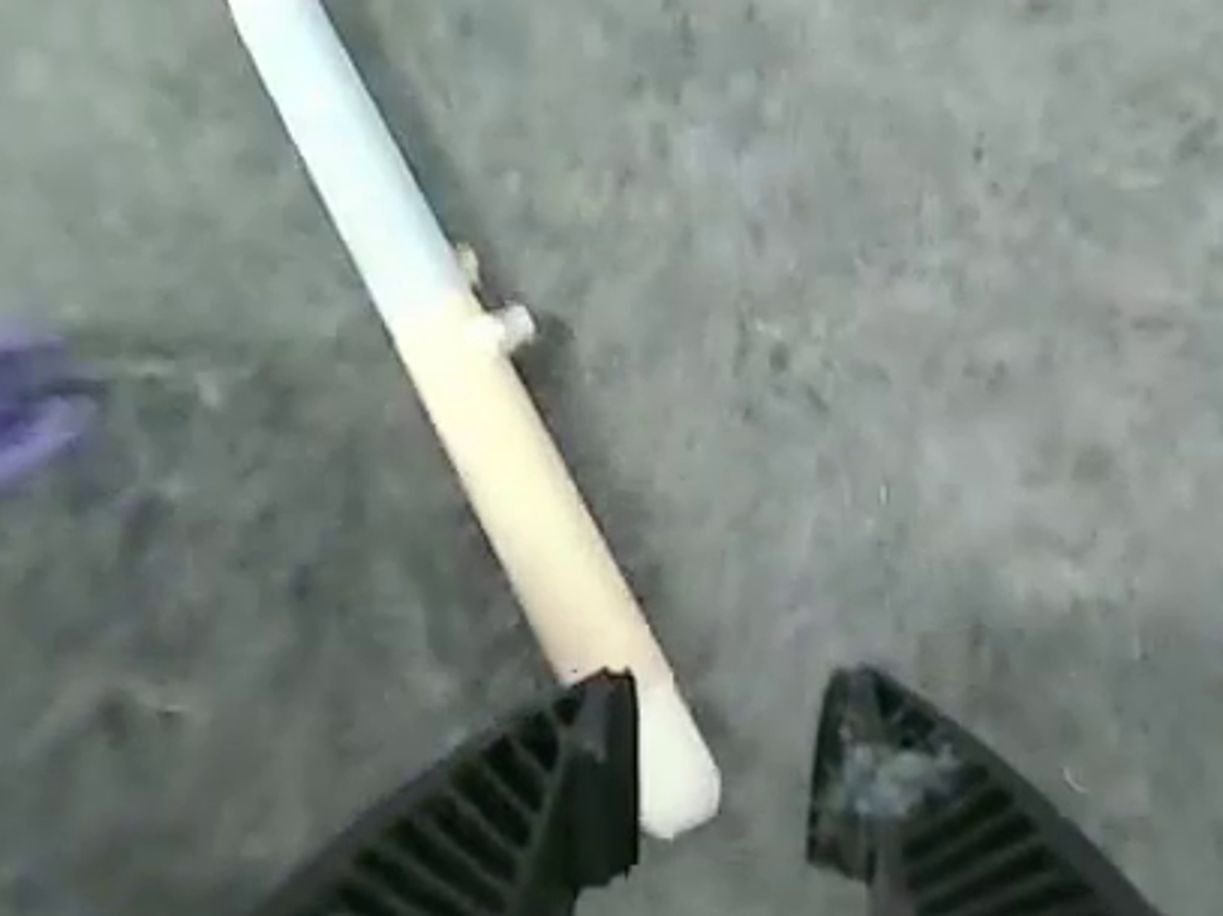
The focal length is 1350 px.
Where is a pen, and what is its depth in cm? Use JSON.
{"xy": [437, 346], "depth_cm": 17.2}
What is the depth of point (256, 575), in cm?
17.6
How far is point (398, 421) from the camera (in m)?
0.180
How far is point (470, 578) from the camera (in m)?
0.172
